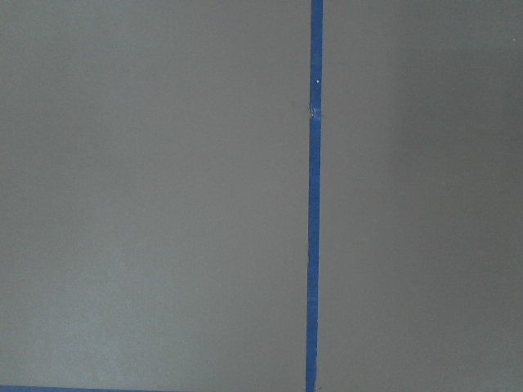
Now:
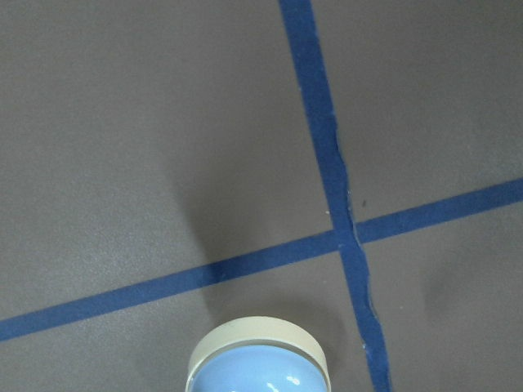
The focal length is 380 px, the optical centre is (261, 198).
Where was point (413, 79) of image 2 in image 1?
[349, 346]
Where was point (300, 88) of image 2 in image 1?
[306, 337]
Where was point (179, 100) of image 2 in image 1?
[261, 327]
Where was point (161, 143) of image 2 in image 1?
[248, 340]
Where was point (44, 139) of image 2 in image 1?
[205, 325]
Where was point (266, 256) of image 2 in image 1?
out of view
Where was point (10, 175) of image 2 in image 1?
[185, 334]
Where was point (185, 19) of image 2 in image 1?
[273, 303]
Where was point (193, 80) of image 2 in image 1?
[268, 322]
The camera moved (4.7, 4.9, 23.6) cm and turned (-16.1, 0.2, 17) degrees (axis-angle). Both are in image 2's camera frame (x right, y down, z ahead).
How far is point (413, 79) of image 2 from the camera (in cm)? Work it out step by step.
In image 1: (349, 346)
Lens distortion: small
Without the rotation = (349, 346) rotated by (16.1, -0.2, -17) degrees = (365, 204)
Shift in y = 204 - 79 = 125 px
Pixels from centre = 204 - 198 = 6 px
Depth = (focal length * move down - pixels from centre * move ahead) / shift = (380 * 4.9 - 6 * 23.6) / 125 = (1862 - 141.6) / 125 = 1720.4 / 125 = 13.8 cm
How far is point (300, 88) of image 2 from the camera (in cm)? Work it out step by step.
In image 1: (306, 337)
Lens distortion: small
Without the rotation = (306, 337) rotated by (16.1, -0.2, -17) degrees = (324, 208)
Shift in y = 208 - 88 = 120 px
Pixels from centre = 208 - 198 = 10 px
Depth = (focal length * move down - pixels from centre * move ahead) / shift = (380 * 4.9 - 10 * 23.6) / 120 = (1862 - 236) / 120 = 1626 / 120 = 13.6 cm
